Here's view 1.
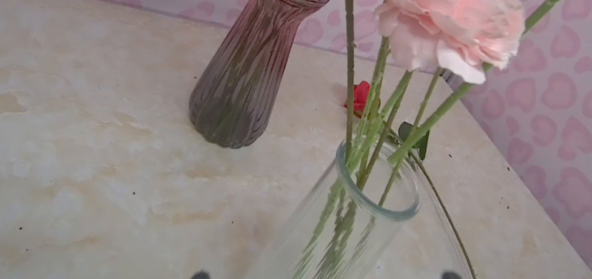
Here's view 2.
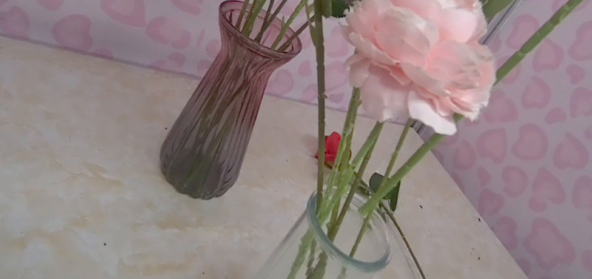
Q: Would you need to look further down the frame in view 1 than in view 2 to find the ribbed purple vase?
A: No.
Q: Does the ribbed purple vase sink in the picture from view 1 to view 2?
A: Yes.
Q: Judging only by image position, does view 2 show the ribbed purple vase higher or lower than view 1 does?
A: Lower.
